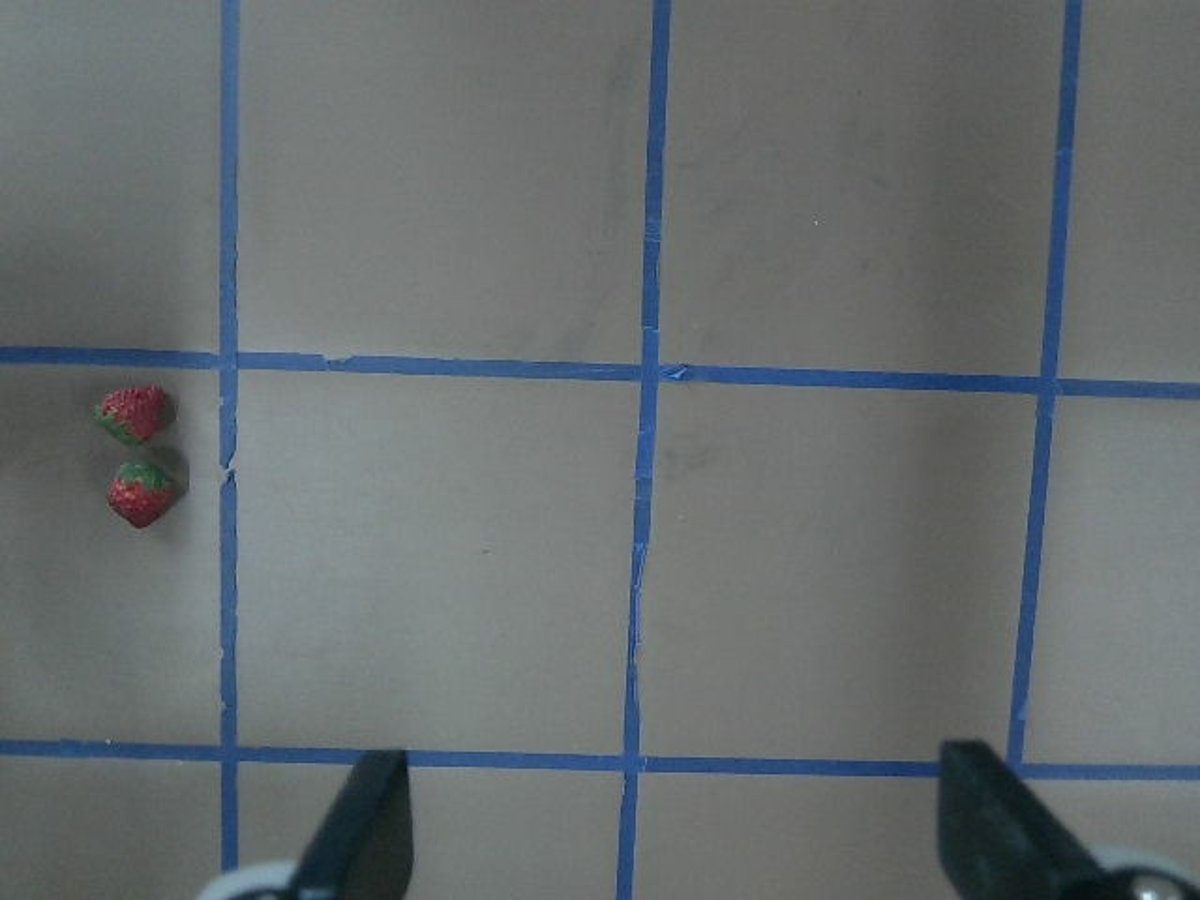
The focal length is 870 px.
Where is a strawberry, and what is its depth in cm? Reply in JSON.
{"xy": [143, 492], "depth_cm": 48.0}
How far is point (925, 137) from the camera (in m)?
0.498
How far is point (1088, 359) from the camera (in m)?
0.512
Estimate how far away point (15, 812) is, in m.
0.523
